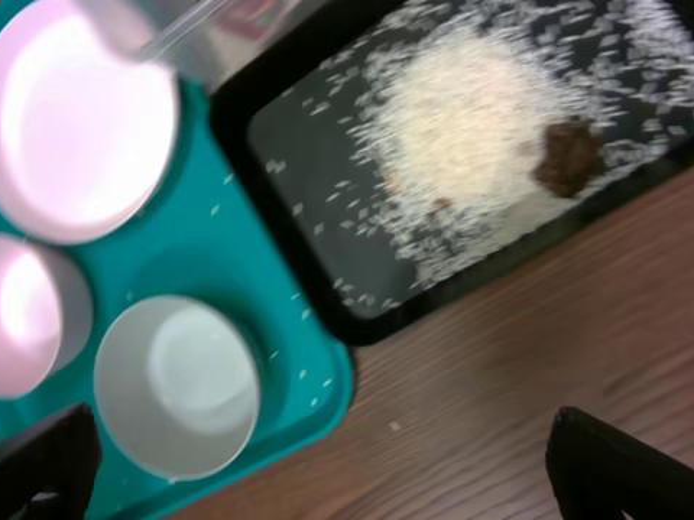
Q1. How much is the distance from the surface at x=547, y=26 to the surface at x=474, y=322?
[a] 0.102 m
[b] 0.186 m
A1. [b]

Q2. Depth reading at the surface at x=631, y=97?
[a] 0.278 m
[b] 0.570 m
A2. [a]

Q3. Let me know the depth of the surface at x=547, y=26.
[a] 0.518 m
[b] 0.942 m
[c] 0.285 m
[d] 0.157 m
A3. [c]

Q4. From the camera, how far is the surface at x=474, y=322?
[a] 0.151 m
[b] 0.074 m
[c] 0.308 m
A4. [c]

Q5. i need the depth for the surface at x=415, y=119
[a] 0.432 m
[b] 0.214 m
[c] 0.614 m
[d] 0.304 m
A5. [d]

